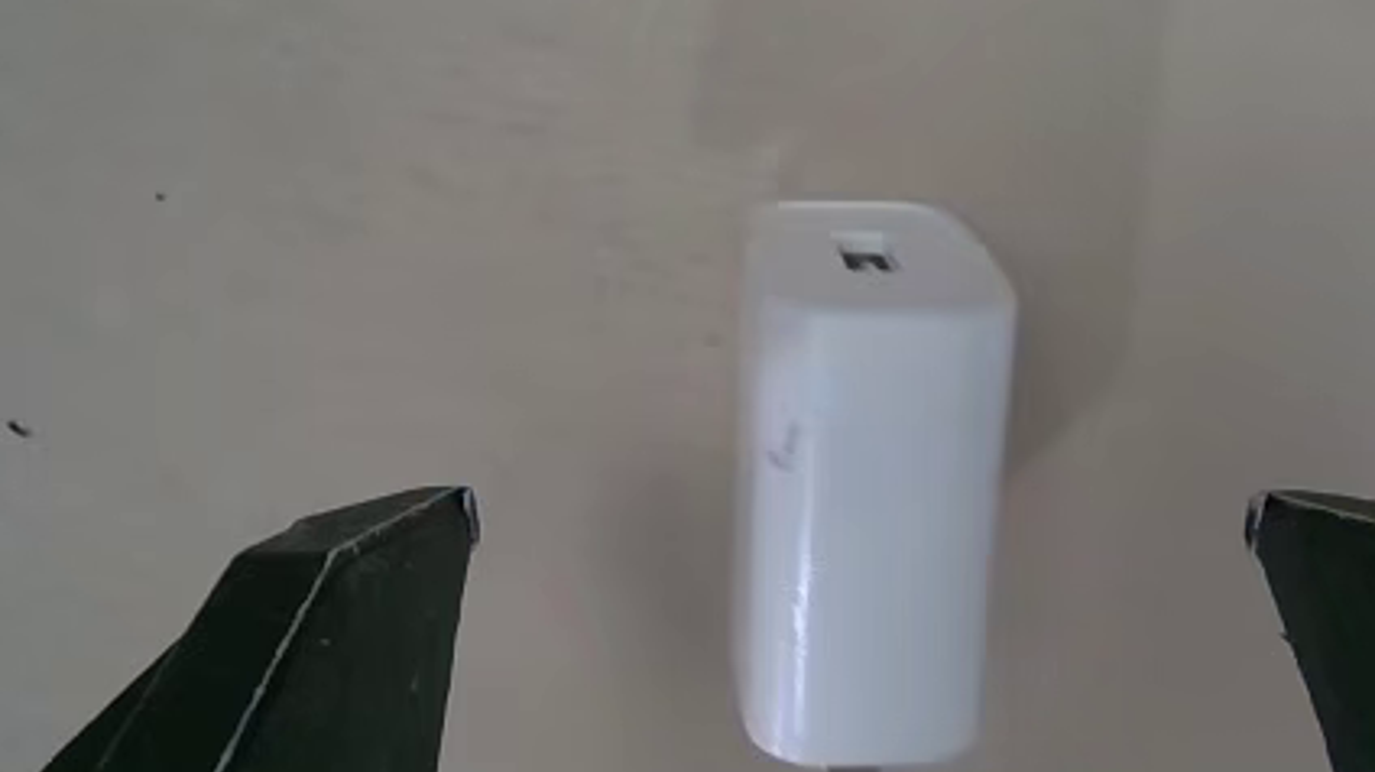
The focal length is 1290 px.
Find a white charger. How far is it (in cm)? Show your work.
Location: (877, 303)
Opposite edges: (737, 495), (996, 504)
Span in pixels = √((996 − 737)² + (504 − 495)²) = 259 px
Actual span ≈ 2.4 cm
Distance = focal length × actual span / span in pixels = 1290 × 2.4 / 259 = 12.0 cm
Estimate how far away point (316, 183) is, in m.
0.14
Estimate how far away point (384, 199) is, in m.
0.14
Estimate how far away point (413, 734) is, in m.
0.09
